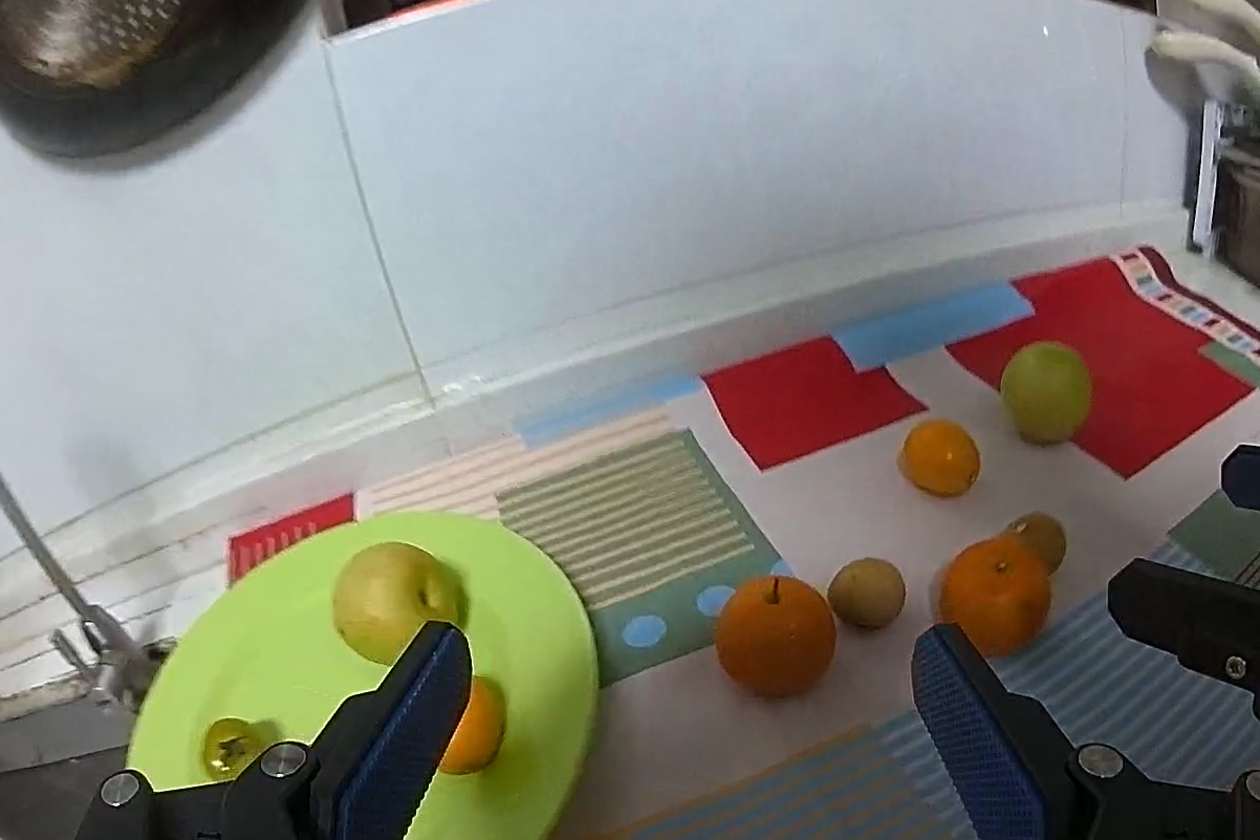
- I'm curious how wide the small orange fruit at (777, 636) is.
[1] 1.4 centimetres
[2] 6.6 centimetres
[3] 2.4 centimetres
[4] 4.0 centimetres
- 4
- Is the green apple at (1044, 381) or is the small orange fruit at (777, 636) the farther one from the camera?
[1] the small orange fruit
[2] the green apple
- 2
